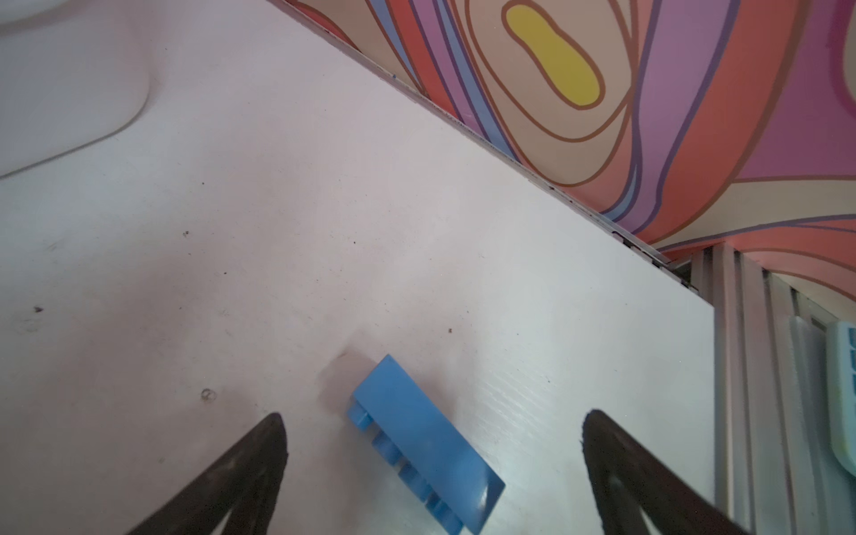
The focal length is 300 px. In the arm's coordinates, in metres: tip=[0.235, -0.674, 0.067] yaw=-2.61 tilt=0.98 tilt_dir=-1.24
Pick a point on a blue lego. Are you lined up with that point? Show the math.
Blue lego: pixel (426, 444)
Spot straight below the gripper: (413, 435)
Error right in the picture ≈ 0.005 m
Error up in the picture ≈ -0.003 m
Picture right, in the arm's axes = (cos(yaw), sin(yaw)) = (cos(-2.61), sin(-2.61)) = (-0.862, -0.507)
Picture up, in the arm's axes = (-sin(yaw), cos(yaw)) = (0.507, -0.862)
Move = error right · picture right + error up · picture up = 0.005 · (-0.862, -0.507) + (-0.003) · (0.507, -0.862) = (-0.006, 0.000) m
Goal = tip + move = (0.235, -0.674) + (-0.006, 0.000) = (0.229, -0.674) m
Distance to move = √((-0.006)² + 0.000²) = 0.006 m
Lined up (within 0.02 m)? 0.006 < 0.02, so yes
